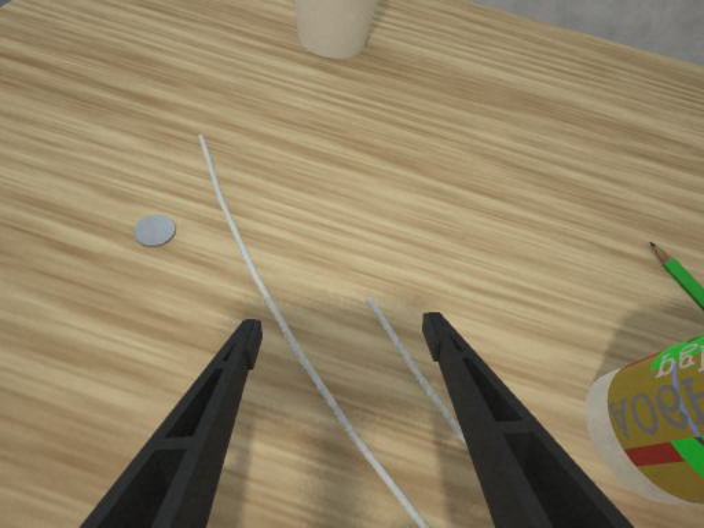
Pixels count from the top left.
[INFO] less depth (the spot at (292, 69) vs the coin near (154, 231)): coin near (154, 231)
[INFO] greater camera distance (the spot at (4, 66), the spot at (437, 52)): spot at (437, 52)
[INFO] estimated depth of the spot at (348, 205) (cm): 22
[INFO] the spot at (256, 289) distance from viewpoint (cm): 19
[INFO] distance the spot at (292, 69) to the coin near (154, 231) (cm): 16
[INFO] estimated depth of the spot at (351, 198) (cm): 22
[INFO] range to the spot at (235, 90) (cm): 26
[INFO] the spot at (256, 289)–the spot at (437, 52) distance (cm): 26
